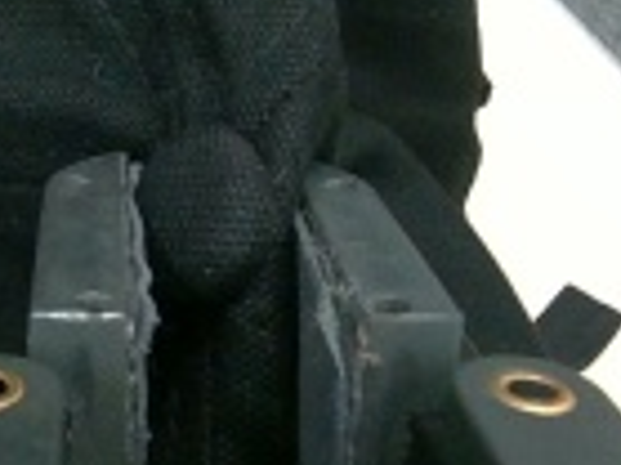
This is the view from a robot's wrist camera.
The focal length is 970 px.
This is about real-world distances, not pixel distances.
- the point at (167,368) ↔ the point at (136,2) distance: 4 cm.
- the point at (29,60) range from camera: 11 cm.
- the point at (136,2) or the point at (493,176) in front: The point at (136,2).
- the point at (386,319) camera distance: 8 cm.
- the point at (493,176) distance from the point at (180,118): 42 cm.
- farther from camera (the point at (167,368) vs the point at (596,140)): The point at (596,140).
